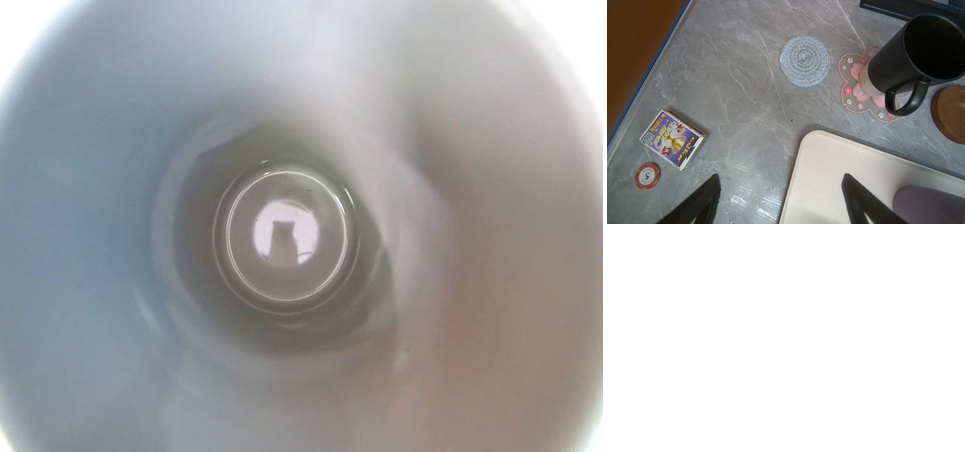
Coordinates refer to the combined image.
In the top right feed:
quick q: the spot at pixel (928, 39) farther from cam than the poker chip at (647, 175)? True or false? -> false
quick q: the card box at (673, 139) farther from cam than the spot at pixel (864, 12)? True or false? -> false
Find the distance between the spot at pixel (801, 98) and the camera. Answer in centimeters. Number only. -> 24.9
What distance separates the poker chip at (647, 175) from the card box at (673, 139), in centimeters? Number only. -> 7.7
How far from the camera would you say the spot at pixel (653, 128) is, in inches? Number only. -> 8.4
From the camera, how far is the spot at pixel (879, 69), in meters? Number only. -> 0.198
